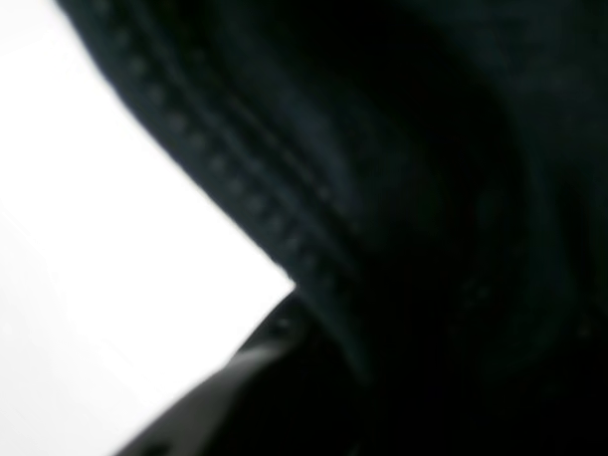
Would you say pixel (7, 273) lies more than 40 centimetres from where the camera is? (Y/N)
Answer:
N
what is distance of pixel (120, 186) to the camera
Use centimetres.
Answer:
roughly 16.9 centimetres
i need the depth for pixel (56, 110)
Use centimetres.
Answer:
roughly 17.0 centimetres
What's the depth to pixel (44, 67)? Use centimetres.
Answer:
roughly 16.8 centimetres
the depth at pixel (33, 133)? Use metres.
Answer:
roughly 0.177 metres
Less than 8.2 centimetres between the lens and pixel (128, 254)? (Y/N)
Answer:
N
